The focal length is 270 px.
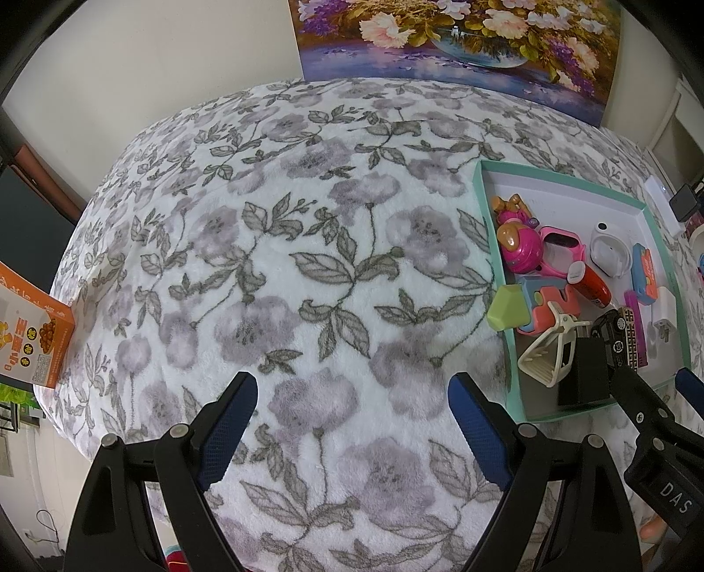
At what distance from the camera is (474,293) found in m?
0.20

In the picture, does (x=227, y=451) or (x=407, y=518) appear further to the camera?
(x=407, y=518)

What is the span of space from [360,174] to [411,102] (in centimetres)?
18.0

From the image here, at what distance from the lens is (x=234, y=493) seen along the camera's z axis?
0.540 feet

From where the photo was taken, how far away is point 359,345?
19.9 cm

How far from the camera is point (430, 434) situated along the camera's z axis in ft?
0.56

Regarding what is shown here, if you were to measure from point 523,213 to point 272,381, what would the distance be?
25.1 centimetres

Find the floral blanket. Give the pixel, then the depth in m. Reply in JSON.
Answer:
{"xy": [308, 273], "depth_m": 0.225}

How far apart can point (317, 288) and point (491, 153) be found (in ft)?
0.84

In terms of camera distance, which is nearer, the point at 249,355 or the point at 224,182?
the point at 249,355

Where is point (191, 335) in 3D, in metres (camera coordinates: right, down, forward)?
(-0.147, 0.031, 0.218)

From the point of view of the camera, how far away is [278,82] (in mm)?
385

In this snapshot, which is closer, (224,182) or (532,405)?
(532,405)

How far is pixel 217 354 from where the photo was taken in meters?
0.21

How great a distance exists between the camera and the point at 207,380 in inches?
7.91

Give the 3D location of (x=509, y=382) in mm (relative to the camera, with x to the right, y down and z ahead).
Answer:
(112, 56, 162)

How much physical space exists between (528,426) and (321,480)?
0.15 meters

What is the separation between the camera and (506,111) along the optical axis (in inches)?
11.20
